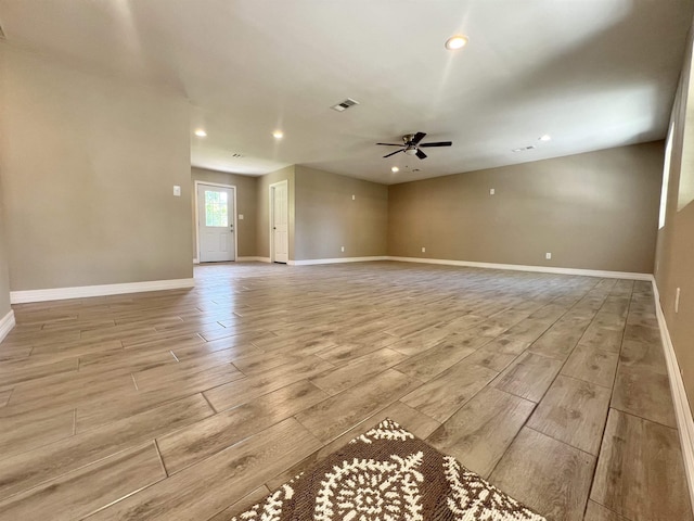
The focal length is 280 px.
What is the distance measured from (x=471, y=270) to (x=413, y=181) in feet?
11.1

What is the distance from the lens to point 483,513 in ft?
2.39

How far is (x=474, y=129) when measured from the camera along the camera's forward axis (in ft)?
14.7

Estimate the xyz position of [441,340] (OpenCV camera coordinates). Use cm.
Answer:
(66, 56, 199)

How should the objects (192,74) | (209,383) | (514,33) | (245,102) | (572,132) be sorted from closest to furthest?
(209,383), (514,33), (192,74), (245,102), (572,132)

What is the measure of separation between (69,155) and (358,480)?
4074 mm

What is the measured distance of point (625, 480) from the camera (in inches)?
33.2

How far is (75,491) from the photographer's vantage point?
79cm

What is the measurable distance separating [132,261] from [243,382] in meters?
2.96

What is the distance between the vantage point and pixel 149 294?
3.31 metres

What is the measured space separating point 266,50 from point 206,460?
3.11 meters

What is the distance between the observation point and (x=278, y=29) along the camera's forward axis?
2367mm

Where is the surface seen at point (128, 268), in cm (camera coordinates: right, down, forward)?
(-260, 10, 339)

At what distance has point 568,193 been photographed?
19.0ft

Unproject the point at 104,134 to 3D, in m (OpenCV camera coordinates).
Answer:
(-2.70, -1.41, 3.17)

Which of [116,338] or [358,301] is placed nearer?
[116,338]

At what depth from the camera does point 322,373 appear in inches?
58.2

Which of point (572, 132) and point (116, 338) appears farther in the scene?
point (572, 132)

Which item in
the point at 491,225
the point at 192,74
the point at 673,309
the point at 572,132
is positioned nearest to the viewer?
the point at 673,309

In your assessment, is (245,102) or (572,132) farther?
(572,132)

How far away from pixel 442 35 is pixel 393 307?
8.06 ft

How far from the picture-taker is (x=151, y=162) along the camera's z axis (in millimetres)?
3455

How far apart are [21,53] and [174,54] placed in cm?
148
